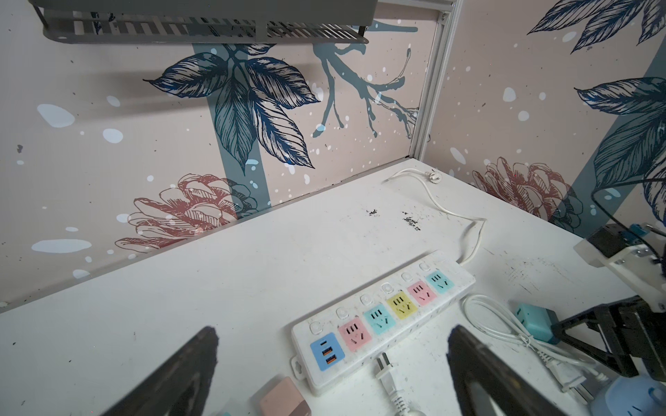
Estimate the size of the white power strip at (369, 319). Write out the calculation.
Actual size ≈ 30.7 cm
Edges: (294, 369), (456, 262)
Size in the image = √((456 − 294)² + (369 − 262)²) = 194 px
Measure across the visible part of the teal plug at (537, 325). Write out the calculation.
Actual size ≈ 4.5 cm
Edges: (534, 337), (542, 308)
Size in the image = √((542 − 534)² + (337 − 308)²) = 30 px
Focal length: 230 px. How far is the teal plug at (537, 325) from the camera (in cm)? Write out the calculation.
Distance from the camera = focal length × actual size ÷ size in the image = 230 × 4.5 ÷ 30 = 34.5 cm
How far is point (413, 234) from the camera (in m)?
0.514
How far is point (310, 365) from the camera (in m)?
0.280
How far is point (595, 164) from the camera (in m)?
0.509
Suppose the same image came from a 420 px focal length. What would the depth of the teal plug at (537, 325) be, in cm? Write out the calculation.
Distance from the camera = focal length × actual size ÷ size in the image = 420 × 4.5 ÷ 30 = 63.0 cm
